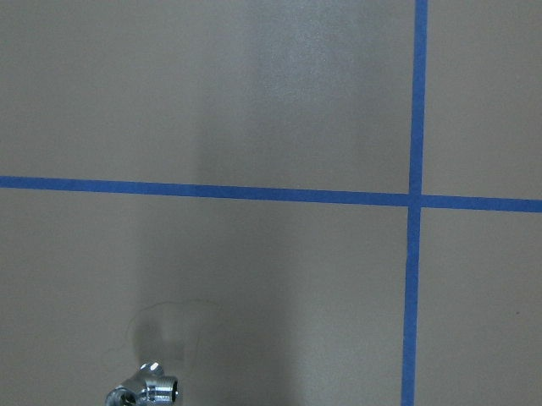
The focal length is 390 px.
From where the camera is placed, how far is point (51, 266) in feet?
1.086

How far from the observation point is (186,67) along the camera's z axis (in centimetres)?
33.0

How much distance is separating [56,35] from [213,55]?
5.49 inches

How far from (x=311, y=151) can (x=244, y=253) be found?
9.9 cm

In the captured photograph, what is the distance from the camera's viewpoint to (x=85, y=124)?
33.4 cm

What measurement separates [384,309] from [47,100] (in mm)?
333

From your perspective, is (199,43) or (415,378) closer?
(415,378)

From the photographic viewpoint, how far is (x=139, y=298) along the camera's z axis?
32.5cm

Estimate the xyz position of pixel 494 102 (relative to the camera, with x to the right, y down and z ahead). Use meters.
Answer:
(0.179, -0.080, 0.312)

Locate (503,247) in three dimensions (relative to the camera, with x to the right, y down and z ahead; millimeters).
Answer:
(183, 35, 308)

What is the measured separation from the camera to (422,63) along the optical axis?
0.317m

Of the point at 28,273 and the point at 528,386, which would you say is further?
the point at 28,273

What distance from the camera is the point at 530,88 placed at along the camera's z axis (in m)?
0.311

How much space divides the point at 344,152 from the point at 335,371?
0.578ft

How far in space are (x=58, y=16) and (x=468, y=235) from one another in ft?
1.280

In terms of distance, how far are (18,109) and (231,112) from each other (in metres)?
0.186

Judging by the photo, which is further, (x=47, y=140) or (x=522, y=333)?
(x=47, y=140)

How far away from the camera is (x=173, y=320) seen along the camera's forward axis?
0.323 meters

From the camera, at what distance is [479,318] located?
307mm

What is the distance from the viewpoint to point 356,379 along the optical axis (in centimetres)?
31.2

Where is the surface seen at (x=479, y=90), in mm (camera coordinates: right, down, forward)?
(168, -90, 313)
